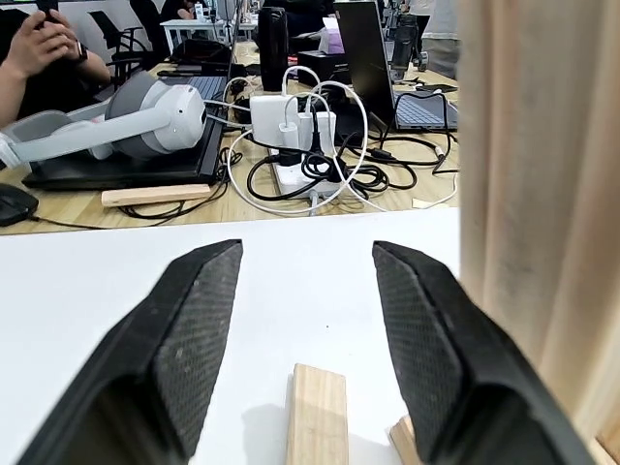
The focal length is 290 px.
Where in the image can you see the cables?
(320, 156)

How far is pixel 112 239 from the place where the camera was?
318 millimetres

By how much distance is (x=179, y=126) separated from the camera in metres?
0.394

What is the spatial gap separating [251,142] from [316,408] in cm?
44.3

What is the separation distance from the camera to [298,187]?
38.9cm

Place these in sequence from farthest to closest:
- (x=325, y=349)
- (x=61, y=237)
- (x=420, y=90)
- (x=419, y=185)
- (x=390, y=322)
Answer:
(x=420, y=90), (x=419, y=185), (x=61, y=237), (x=325, y=349), (x=390, y=322)

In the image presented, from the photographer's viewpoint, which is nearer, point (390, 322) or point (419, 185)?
point (390, 322)

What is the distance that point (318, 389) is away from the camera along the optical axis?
0.650 feet

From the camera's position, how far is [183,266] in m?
0.071

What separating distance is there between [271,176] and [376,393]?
0.319 m

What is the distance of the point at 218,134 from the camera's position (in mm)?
501

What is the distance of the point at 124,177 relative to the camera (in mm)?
392

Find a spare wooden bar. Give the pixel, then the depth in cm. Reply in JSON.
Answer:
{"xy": [156, 194], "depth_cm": 37.7}

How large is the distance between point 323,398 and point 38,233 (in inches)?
13.97

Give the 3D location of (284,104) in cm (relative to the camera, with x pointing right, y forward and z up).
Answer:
(-3.5, 41.8, 19.7)

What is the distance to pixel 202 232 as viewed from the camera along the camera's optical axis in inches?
12.90

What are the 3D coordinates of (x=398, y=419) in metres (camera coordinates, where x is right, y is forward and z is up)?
(0.056, 0.184, -0.111)

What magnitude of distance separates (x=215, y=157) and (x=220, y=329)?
40.4 centimetres
